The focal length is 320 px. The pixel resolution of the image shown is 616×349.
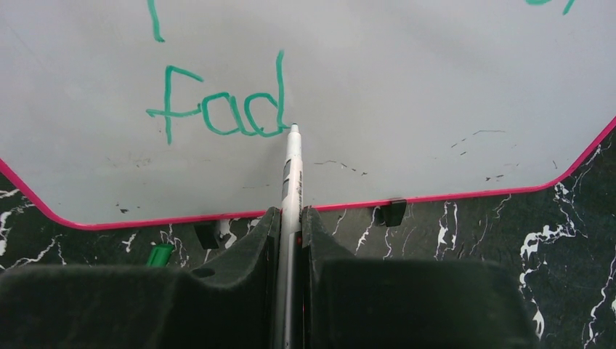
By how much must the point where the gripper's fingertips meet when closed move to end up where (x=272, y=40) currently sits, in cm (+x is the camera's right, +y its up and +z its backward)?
(-1.0, 8.4, -0.3)

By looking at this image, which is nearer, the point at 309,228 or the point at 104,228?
the point at 309,228

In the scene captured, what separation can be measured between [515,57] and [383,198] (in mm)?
130

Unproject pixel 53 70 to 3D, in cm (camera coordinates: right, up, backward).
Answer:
(-12.7, 5.4, -15.5)

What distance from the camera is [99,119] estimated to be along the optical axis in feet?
0.583

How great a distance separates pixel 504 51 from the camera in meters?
0.164

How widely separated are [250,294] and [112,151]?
0.174 m

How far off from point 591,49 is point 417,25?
0.329ft

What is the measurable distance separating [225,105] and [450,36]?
12.3 centimetres

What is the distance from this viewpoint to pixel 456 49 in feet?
0.528

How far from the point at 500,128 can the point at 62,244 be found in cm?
34.8

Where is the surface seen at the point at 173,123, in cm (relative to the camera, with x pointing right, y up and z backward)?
(-7.9, 3.2, -18.4)

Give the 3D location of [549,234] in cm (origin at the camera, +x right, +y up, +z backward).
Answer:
(23.6, -5.5, -30.5)

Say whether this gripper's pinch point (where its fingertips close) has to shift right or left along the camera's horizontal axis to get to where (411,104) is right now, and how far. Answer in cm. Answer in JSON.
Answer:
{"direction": "right", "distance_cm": 6.8}

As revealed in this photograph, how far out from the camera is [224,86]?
16.9cm

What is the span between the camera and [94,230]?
0.265 meters

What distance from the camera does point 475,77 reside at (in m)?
0.174

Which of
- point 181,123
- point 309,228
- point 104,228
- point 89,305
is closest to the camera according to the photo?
point 89,305

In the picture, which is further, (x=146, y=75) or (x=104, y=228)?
(x=104, y=228)

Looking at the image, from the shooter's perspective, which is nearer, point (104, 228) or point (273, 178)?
point (273, 178)

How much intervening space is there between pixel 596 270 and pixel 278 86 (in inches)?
14.11

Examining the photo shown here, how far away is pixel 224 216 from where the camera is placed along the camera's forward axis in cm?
25.1

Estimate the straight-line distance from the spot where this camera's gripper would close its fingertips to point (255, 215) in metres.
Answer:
0.112

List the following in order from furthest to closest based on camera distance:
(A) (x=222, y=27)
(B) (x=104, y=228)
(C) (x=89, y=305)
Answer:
(B) (x=104, y=228) → (A) (x=222, y=27) → (C) (x=89, y=305)

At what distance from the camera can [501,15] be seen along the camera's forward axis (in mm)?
150

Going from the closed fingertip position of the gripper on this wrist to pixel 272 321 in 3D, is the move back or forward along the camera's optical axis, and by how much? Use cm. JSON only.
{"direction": "back", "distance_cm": 5.0}

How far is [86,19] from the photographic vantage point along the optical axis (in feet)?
0.458
